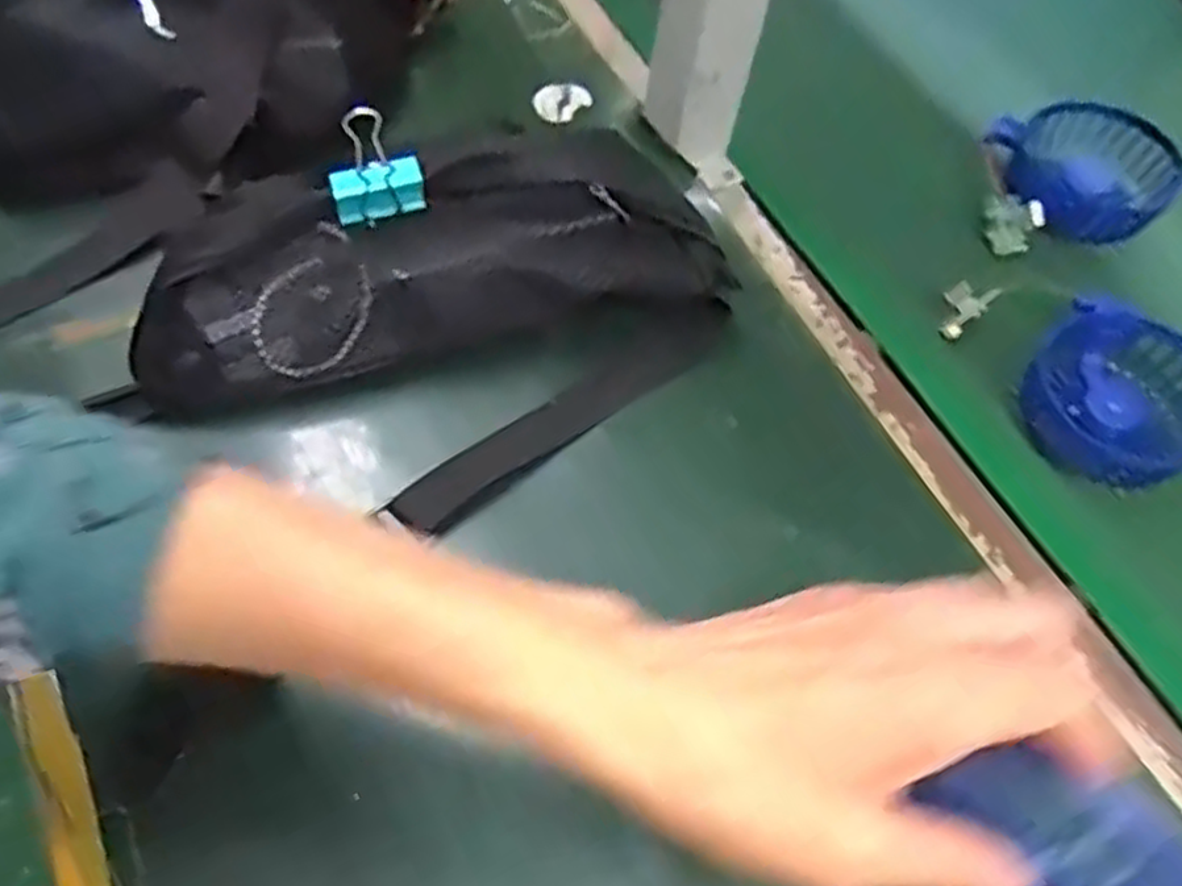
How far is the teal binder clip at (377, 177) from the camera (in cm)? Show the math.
Endpoints: (371, 107), (371, 228)
Real span ≈ 5.6 cm
Apparent span = 228 - 107 = 121 px
Focal length ≈ 910 px
Depth = focal length · real span / apparent span = 910 · 5.6 / 121 = 42.1 cm
